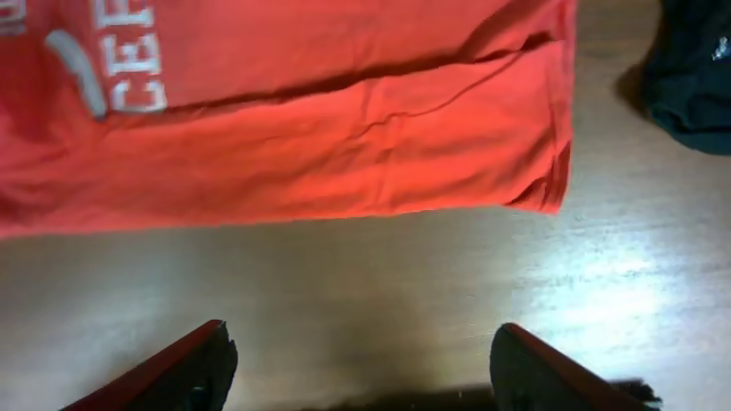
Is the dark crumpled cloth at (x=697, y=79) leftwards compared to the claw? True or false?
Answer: false
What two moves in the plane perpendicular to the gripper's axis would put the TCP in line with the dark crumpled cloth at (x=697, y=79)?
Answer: right by 25.6 centimeters, up by 4.1 centimeters
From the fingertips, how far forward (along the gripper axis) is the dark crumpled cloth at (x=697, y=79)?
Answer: 22.7 centimeters
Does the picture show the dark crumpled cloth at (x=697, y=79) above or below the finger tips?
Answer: above
